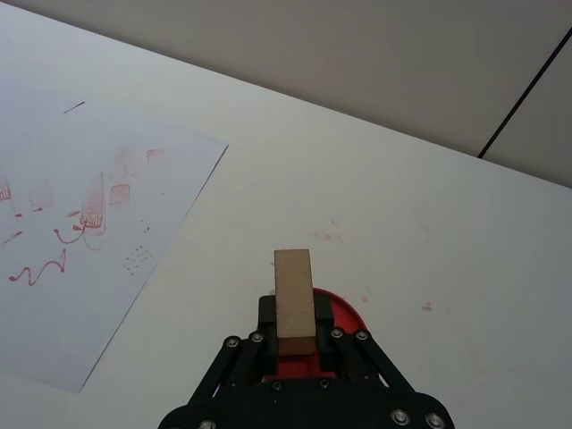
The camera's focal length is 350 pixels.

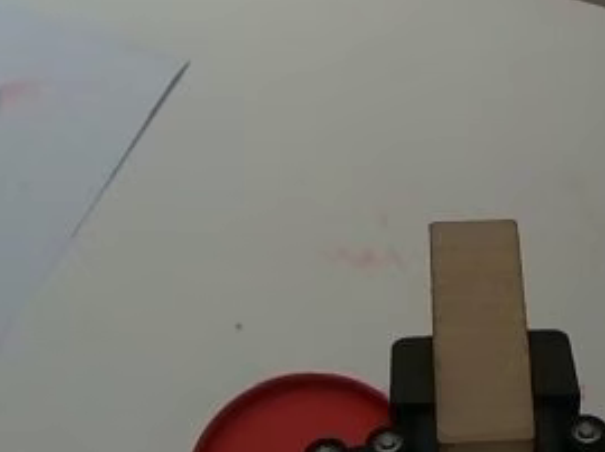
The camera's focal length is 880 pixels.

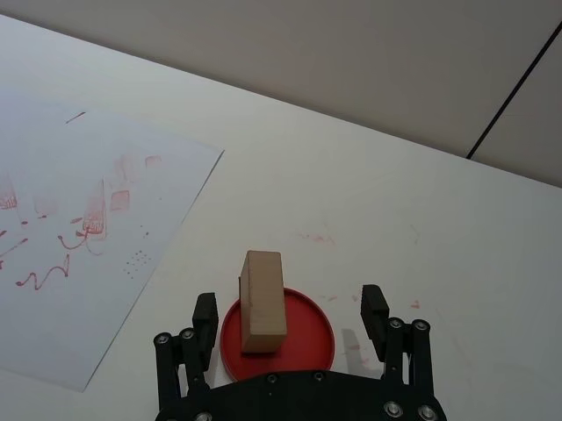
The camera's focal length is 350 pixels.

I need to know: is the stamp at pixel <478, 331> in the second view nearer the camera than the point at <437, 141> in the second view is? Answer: yep
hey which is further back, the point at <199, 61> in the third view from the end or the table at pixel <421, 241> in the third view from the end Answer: the point at <199, 61> in the third view from the end
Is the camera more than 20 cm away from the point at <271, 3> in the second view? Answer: yep
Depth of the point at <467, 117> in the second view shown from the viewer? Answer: approx. 32.1 cm
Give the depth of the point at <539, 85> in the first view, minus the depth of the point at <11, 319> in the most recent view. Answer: 14.5 cm
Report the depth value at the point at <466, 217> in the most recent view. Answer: approx. 29.2 cm
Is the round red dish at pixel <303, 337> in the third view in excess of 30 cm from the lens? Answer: nope
